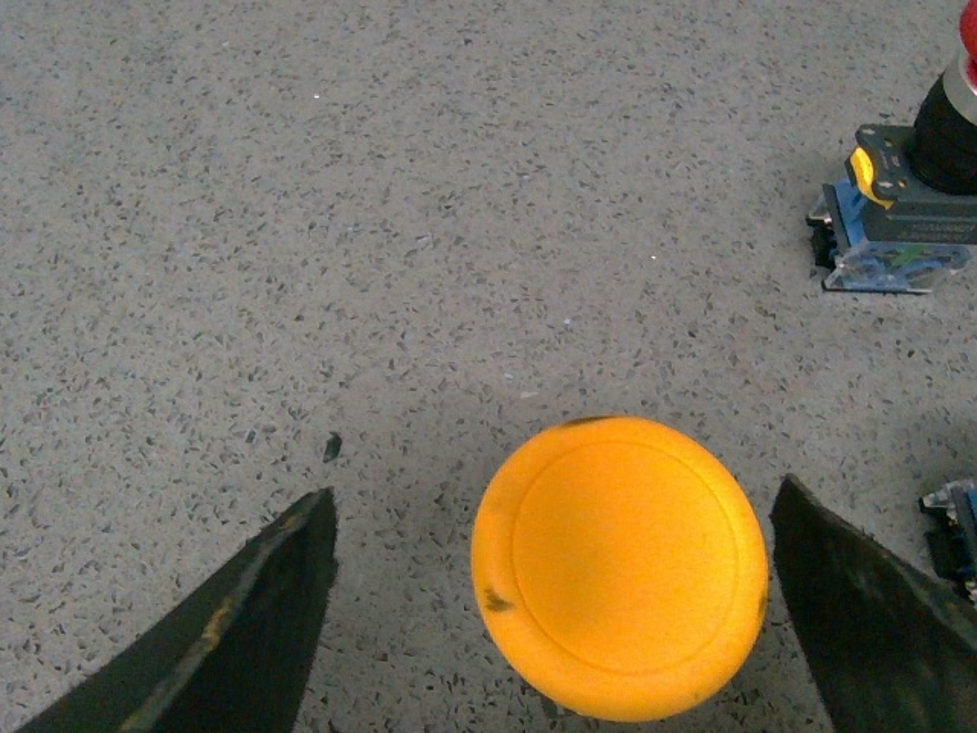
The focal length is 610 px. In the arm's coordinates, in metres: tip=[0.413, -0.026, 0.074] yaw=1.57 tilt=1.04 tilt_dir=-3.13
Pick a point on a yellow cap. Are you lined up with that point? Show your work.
Yellow cap: at (617, 570)
Spot straight below the gripper: (541, 503)
Offset right in the picture ≈ 0.008 m
Offset up in the picture ≈ -0.015 m
Picture right, in the arm's axes = (cos(yaw), sin(yaw)) = (cos(1.57), sin(1.57)) = (0.001, 1.000)
Picture up, in the arm's axes = (-sin(yaw), cos(yaw)) = (-1.000, 0.001)
Move = offset right × picture right + offset up × picture up = 0.008 × (0.001, 1.000) + (-0.015) × (-1.000, 0.001) = (0.015, 0.008) m
Target = tip + move = (0.413, -0.026) + (0.015, 0.008) = (0.428, -0.018) m
Distance to move = √(0.015² + 0.008²) = 0.017 m
Lined up (within 0.02 m)? 0.017 < 0.02, so yes
